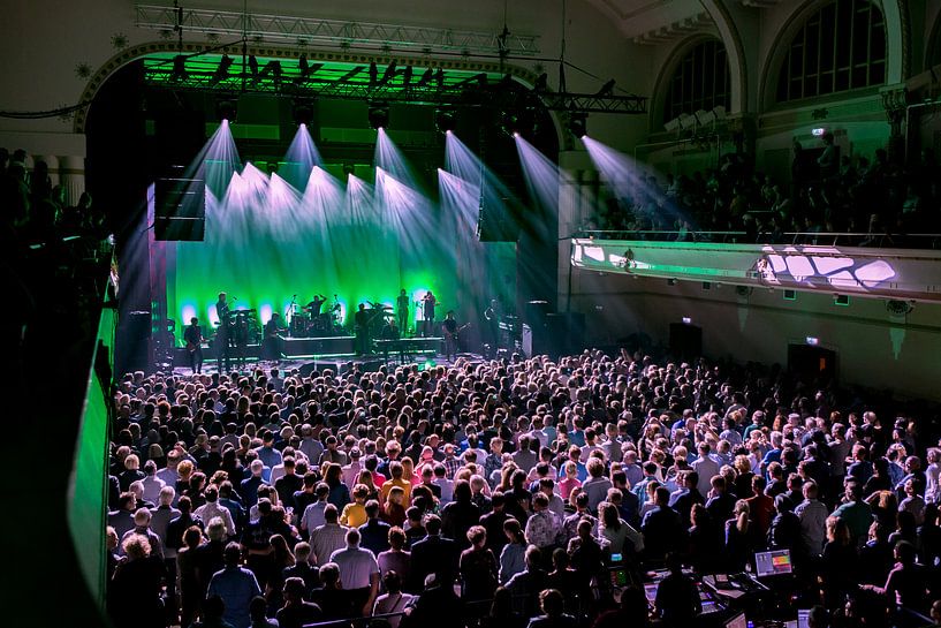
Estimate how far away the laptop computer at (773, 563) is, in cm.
692.2
